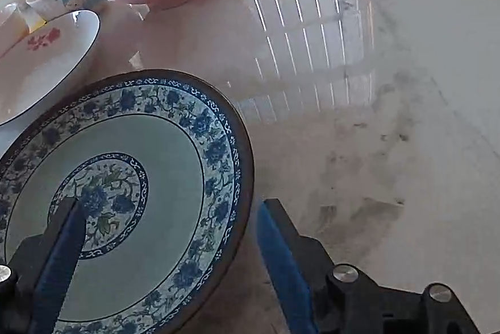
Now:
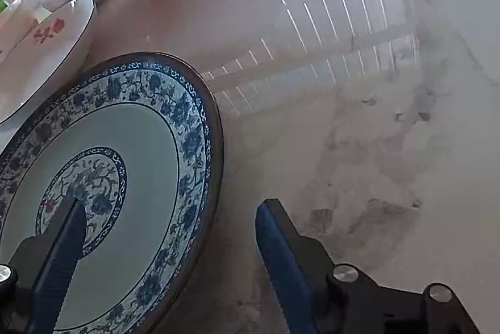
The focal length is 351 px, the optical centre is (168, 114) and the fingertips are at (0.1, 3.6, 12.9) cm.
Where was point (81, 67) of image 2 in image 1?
[86, 77]
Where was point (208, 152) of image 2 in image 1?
[235, 159]
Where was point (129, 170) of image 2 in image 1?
[149, 174]
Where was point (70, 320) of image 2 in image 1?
[100, 310]
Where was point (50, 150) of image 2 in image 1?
[58, 153]
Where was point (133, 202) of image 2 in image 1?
[157, 202]
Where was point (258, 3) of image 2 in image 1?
[252, 31]
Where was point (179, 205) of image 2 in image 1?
[208, 203]
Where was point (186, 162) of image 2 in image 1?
[210, 167]
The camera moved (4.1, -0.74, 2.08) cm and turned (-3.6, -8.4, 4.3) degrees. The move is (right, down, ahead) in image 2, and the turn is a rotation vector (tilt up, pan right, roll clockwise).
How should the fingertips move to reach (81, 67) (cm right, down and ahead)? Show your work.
In image 1: (86, 77)
Lens distortion: small
With the camera's turn undone = (86, 77) rotated by (3.6, 8.4, -4.3) degrees = (135, 60)
Parallax in x = 135 − 81 = 54 px
Pixels from centre = 135 − 168 = -33 px
Depth = (focal length × move right − pixels from centre × move ahead) / parallax = (351 × 4.1 − (-33) × 2.08) / 54 = (1439.1 − (-68.64)) / 54 = 1507.74 / 54 = 27.9 cm
Right of the camera ≈ -7.2 cm
Down from the camera ≈ -3.8 cm
From the fingertips = (right, down, depth) − fingertips = (-7.2, -3.8, 27.9) − (0.1, 3.6, 12.9) = (-7.3, -7.4, 15.0) cm
Would closing now pinch that exact spot? no
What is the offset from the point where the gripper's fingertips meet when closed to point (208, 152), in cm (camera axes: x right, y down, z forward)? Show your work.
In image 1: (235, 159)
Lens distortion: small
With the camera's turn undone = (235, 159) rotated by (3.6, 8.4, -4.3) degrees = (292, 131)
Parallax in x = 292 − 208 = 84 px
Pixels from centre = 292 − 168 = 124 px
Depth = (focal length × move right − pixels from centre × move ahead) / parallax = (351 × 4.1 − 124 × 2.08) / 84 = (1439.1 − 257.92) / 84 = 1181.18 / 84 = 14.1 cm
Right of the camera = (x − centre x) × depth / focal length = (208 − 168) × 14.1 / 351 = 1.6 cm
Down from the camera = (y − centre y) × depth / focal length = (152 − 114) × 14.1 / 351 = 1.5 cm
From the fingertips = (right, down, depth) − fingertips = (1.6, 1.5, 14.1) − (0.1, 3.6, 12.9) = (1.5, -2.1, 1.2) cm
Would closing now pinch that exact spot? no
